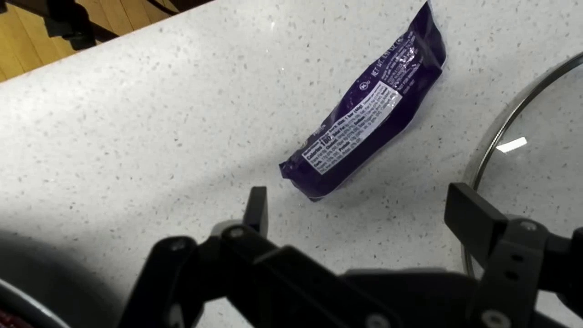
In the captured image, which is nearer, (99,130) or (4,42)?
(99,130)

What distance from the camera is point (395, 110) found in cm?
20.5

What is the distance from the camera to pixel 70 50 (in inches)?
39.59

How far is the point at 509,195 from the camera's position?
258 millimetres

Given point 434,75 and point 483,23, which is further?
point 483,23

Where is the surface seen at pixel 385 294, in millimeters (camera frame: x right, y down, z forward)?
(23, 34, 85)

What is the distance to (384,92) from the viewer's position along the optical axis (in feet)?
0.682

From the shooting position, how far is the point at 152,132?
228 millimetres

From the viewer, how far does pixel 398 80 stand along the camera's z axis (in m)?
0.205

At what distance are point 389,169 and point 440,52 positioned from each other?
3.42 inches

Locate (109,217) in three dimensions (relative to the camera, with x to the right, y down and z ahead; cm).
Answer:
(-13.1, 4.0, 23.5)

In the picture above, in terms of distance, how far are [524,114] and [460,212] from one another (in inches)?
6.03

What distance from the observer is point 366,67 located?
9.16 inches

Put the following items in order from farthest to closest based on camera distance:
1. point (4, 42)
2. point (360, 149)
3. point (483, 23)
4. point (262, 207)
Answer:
point (4, 42), point (483, 23), point (360, 149), point (262, 207)

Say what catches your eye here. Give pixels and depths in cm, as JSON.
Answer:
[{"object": "purple wrapped bar", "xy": [366, 111], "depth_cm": 21.2}]

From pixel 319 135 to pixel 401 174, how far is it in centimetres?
7.7

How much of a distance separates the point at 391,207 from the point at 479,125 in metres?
0.089

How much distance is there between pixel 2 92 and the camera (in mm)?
216
